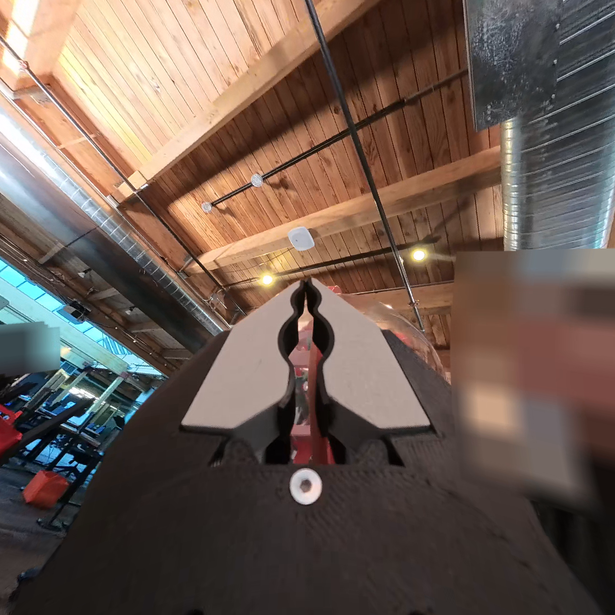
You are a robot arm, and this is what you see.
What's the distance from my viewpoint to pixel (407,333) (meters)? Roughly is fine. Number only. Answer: 0.17
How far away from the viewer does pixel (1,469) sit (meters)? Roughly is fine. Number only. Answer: 3.71
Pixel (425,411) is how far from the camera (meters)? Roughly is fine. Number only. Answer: 0.07
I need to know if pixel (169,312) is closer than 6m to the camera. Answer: Yes.
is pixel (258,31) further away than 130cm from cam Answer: Yes.
